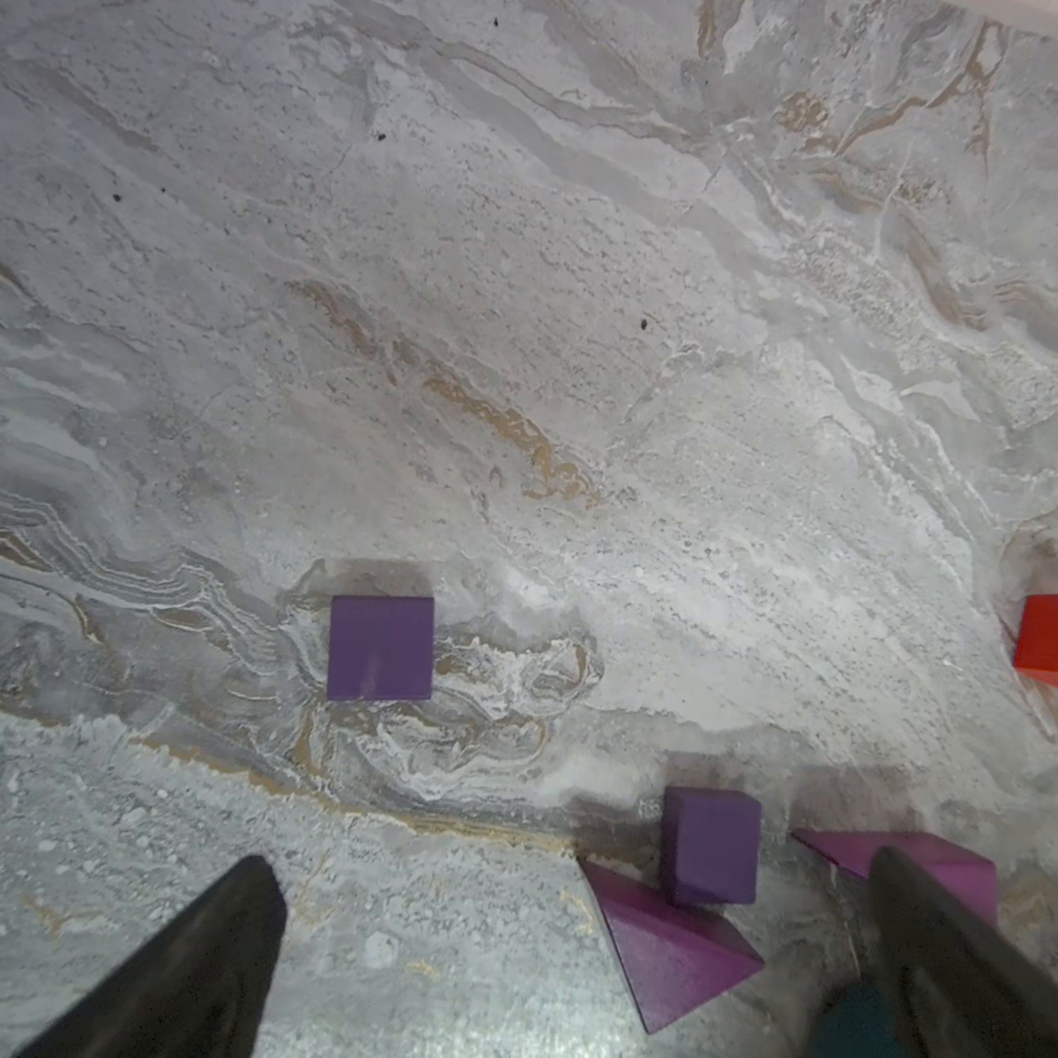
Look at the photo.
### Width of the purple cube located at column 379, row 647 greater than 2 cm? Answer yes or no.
Yes.

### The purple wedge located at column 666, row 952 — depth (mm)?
169

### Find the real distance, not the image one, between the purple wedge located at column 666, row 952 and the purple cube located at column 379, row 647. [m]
0.117

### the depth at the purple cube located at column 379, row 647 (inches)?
7.0

